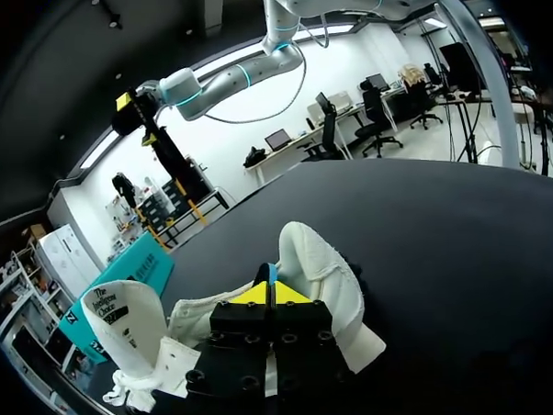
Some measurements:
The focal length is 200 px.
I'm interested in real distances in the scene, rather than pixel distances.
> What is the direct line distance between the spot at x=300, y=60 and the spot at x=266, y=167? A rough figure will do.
The direct distance between the spot at x=300, y=60 and the spot at x=266, y=167 works out to 252 cm.
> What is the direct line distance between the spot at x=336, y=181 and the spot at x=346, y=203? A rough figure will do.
The direct distance between the spot at x=336, y=181 and the spot at x=346, y=203 works out to 14 cm.
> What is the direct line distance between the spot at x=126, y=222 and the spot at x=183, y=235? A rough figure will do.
The direct distance between the spot at x=126, y=222 and the spot at x=183, y=235 works out to 112 cm.
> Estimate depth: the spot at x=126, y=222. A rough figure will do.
From where the picture was taken, the spot at x=126, y=222 is about 263 cm away.
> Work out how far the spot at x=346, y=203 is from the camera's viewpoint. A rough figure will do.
The camera sees the spot at x=346, y=203 at a depth of 36 cm.
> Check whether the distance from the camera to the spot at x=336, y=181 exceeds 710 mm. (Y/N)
N
